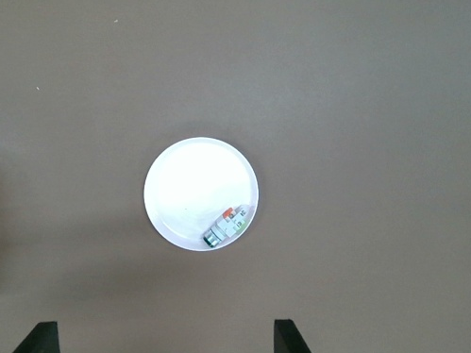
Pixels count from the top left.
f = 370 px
the white plate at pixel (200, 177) offset from fingertips: Right: 3.1 centimeters, up: 3.5 centimeters, forward: 44.7 centimeters
